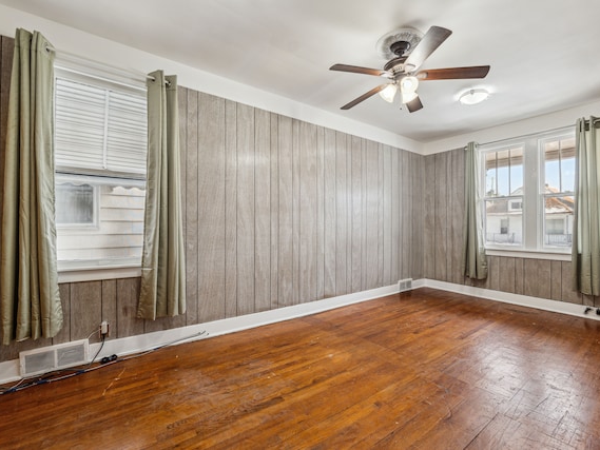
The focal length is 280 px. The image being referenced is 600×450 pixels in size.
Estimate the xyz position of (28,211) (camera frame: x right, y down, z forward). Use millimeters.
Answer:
(-1854, -94, 2005)

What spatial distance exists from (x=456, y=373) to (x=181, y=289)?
2.37 meters

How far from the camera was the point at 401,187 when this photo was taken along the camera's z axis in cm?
479

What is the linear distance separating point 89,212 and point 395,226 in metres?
4.08

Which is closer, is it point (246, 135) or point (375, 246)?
point (246, 135)

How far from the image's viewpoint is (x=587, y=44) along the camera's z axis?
226cm

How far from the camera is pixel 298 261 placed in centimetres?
351

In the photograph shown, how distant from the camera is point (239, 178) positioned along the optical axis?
307 cm

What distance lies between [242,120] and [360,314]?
2705 mm

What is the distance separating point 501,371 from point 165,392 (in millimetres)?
2483

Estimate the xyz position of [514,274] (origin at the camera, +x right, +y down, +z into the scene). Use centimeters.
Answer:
(314, 73, 401)

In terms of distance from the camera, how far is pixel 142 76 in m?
2.51

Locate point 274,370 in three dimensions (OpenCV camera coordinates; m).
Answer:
(-0.19, 1.14, 2.21)

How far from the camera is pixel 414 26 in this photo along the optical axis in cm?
211

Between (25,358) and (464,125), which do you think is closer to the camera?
(25,358)

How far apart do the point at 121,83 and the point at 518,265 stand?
525 centimetres

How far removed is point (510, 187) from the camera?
13.5ft

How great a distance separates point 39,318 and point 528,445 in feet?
10.2

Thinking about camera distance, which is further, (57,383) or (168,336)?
(168,336)

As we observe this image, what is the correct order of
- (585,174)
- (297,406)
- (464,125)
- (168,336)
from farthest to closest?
1. (464,125)
2. (585,174)
3. (168,336)
4. (297,406)

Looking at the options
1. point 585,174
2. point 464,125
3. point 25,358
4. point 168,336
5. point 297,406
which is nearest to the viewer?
point 297,406

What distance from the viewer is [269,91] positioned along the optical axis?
128 inches

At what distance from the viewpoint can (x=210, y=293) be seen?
289cm
